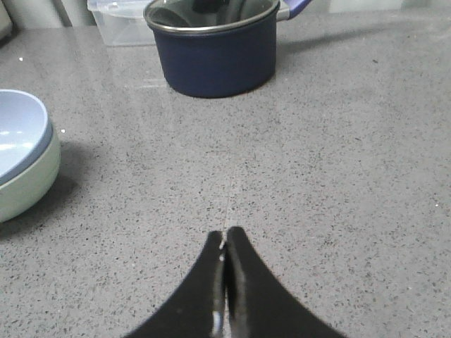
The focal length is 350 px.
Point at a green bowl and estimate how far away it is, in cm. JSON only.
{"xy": [28, 179], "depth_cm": 28.9}
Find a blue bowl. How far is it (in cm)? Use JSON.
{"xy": [20, 133], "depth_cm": 36.4}
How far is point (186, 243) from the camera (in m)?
0.281
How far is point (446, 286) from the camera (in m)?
0.234
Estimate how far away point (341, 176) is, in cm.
32.0
